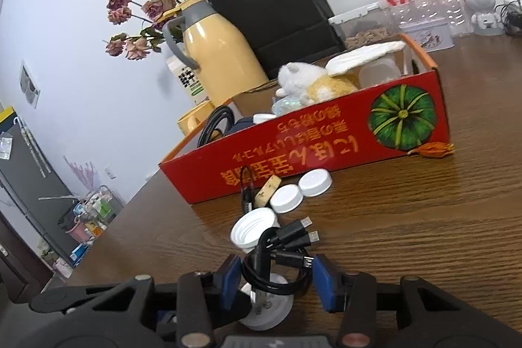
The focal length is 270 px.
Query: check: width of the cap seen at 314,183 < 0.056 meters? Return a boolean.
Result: true
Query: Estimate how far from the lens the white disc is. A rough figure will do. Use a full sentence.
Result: From where the picture was taken, the white disc is about 0.14 meters away.
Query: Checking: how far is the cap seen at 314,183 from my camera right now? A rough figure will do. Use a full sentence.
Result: Looking through the camera, the cap seen at 314,183 is about 0.24 meters away.
